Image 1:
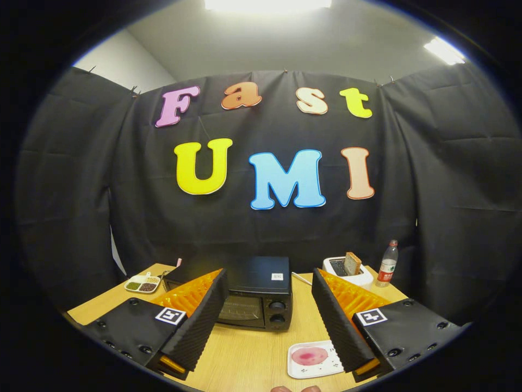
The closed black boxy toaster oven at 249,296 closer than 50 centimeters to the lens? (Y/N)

Y

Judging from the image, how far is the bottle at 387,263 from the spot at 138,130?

~153 centimeters

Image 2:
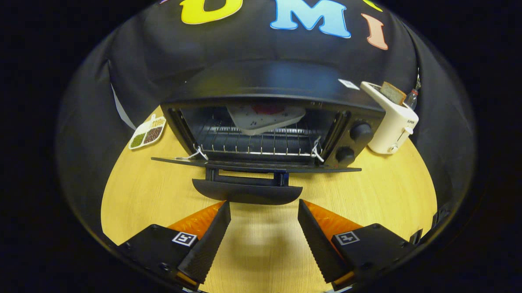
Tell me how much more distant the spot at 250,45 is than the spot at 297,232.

~28 centimeters

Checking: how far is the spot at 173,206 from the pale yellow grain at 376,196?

~38 centimeters

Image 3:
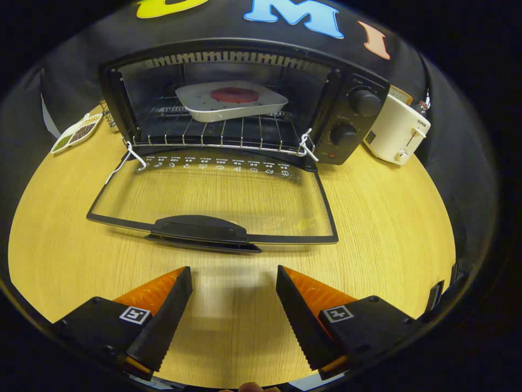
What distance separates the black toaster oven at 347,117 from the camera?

~17 centimeters

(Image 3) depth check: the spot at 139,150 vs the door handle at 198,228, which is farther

The spot at 139,150

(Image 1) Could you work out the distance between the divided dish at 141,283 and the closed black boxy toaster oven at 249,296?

~57 centimeters

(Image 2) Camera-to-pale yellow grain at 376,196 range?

~19 centimeters

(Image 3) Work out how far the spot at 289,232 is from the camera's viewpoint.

~17 centimeters

